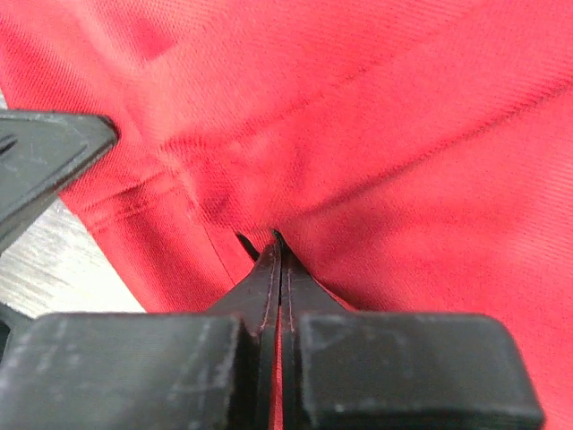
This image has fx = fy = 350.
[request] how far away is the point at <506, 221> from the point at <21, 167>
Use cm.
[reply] 17.9
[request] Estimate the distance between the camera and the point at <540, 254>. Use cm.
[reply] 10.4
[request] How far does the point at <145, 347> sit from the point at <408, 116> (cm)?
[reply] 8.3
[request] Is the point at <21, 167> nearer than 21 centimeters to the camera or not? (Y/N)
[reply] Y
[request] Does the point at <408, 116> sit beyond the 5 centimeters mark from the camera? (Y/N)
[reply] Y
